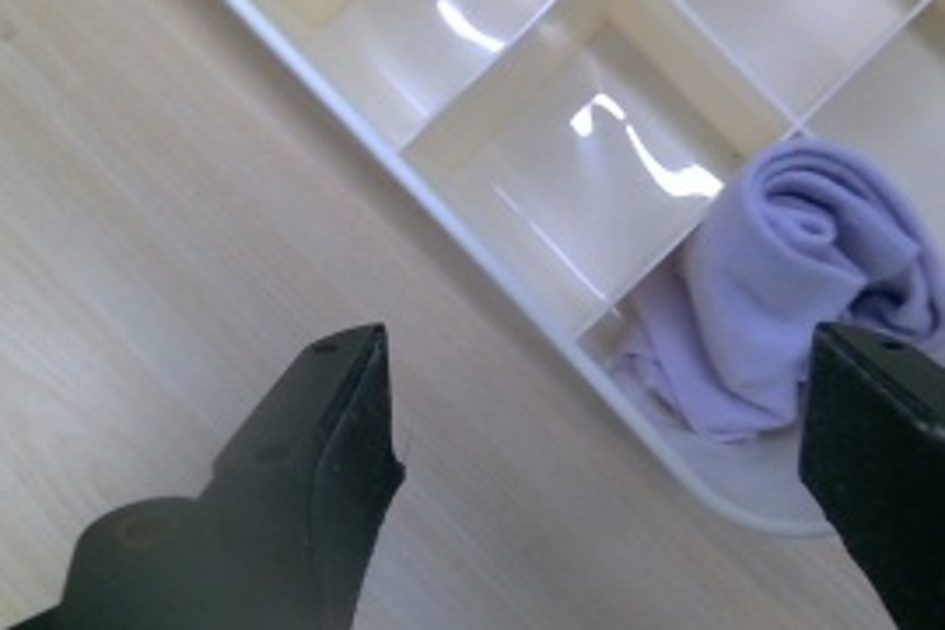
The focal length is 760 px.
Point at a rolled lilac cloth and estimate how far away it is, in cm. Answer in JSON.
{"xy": [813, 288], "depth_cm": 14.8}
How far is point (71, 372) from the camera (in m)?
0.231
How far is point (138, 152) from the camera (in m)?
0.226
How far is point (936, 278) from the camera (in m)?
0.155
